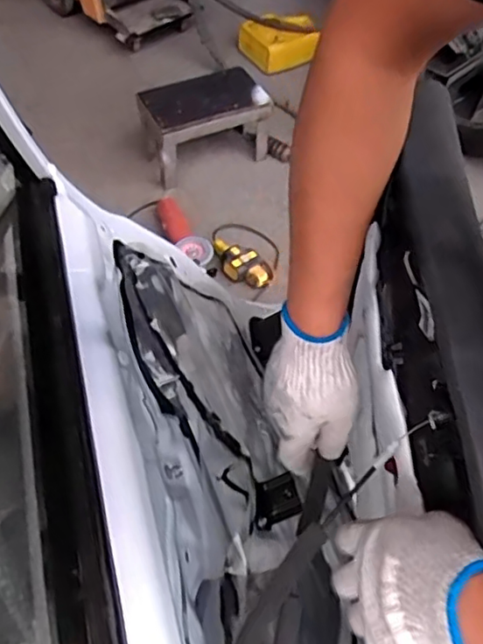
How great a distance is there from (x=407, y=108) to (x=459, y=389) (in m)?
0.189

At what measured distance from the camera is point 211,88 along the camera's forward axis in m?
1.533

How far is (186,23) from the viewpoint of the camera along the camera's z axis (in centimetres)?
203.7

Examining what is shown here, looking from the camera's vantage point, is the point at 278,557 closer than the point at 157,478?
No

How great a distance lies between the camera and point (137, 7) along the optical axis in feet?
6.276

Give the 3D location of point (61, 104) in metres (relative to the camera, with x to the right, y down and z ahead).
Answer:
(-0.519, -0.630, 1.650)

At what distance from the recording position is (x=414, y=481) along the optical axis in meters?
0.524

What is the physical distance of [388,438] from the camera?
55.6 cm

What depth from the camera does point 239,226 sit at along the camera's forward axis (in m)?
1.550

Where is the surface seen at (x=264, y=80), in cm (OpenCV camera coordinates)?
(7.8, -81.7, 191.5)

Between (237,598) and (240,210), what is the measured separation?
1.163 meters

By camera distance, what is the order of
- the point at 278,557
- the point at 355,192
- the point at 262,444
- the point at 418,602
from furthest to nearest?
the point at 262,444 > the point at 278,557 > the point at 355,192 > the point at 418,602

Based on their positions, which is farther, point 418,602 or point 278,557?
point 278,557

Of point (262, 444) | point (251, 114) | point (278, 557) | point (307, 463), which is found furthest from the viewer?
point (251, 114)

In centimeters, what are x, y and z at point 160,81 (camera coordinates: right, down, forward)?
(-26.4, -78.5, 185.6)

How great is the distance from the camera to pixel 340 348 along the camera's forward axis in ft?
1.539

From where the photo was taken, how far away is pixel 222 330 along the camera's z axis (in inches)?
34.12

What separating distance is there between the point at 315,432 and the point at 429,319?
131 millimetres

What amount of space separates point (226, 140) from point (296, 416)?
1.351 meters

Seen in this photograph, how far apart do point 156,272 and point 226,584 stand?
0.380 metres

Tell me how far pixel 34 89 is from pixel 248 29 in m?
0.719

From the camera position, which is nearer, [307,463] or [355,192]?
[355,192]

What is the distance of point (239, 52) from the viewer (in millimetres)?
1968
